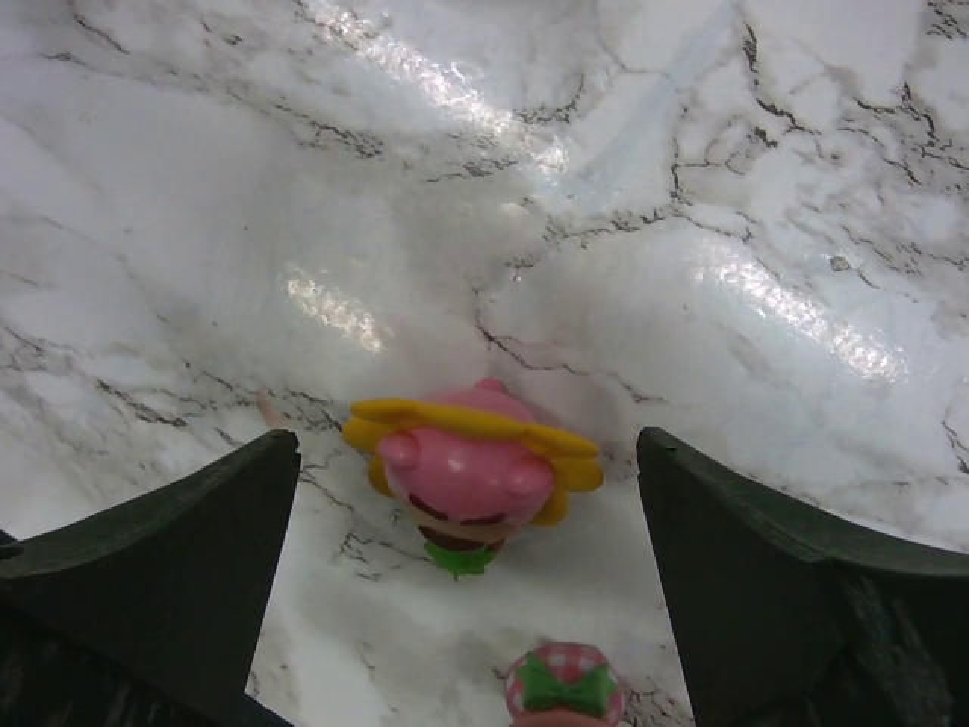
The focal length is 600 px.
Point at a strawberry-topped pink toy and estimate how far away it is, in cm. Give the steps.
Position in the image: (563, 685)
Edge pixels: (506, 685), (620, 685)
Size in the image = 620 - 506 = 114 px
True size ≈ 3.3 cm
Depth = focal length * true size / size in the image = 600 * 3.3 / 114 = 17.4 cm
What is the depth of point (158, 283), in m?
0.173
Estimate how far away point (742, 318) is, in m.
0.156
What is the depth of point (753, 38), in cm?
14.3
